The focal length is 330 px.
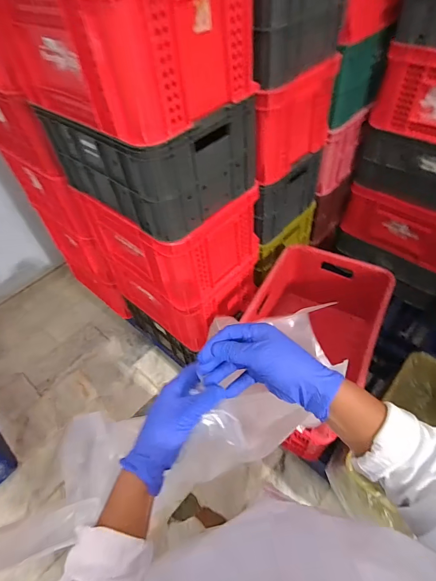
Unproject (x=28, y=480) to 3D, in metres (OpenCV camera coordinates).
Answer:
(-0.723, 0.725, 1.265)

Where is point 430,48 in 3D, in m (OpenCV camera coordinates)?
(0.604, -0.686, 0.943)

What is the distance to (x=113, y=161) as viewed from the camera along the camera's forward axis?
0.718m

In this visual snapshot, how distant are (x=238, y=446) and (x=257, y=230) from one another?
76.6 centimetres

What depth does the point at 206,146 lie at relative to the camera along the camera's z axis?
2.364ft

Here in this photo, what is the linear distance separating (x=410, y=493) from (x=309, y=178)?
1.004 metres

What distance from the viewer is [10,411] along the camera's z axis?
1.438 metres

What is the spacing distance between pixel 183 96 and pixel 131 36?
128mm

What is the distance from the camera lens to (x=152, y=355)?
1603 millimetres

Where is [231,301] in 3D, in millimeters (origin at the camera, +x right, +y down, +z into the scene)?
(47, 38, 1160)

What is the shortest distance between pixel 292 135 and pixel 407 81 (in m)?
0.441

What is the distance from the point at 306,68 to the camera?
0.828 meters

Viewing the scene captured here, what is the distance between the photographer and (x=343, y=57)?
919 mm

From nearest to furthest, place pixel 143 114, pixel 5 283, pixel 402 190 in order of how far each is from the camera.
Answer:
pixel 143 114 < pixel 402 190 < pixel 5 283

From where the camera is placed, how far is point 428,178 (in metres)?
1.156

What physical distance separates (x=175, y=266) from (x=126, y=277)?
41.7cm

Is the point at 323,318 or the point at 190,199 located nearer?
the point at 190,199

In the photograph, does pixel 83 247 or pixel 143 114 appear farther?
pixel 83 247

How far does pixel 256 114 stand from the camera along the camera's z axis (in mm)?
785

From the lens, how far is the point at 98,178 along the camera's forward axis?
845mm

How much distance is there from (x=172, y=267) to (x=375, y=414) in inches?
24.30

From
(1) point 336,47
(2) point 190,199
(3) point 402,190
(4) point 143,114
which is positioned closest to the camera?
(4) point 143,114
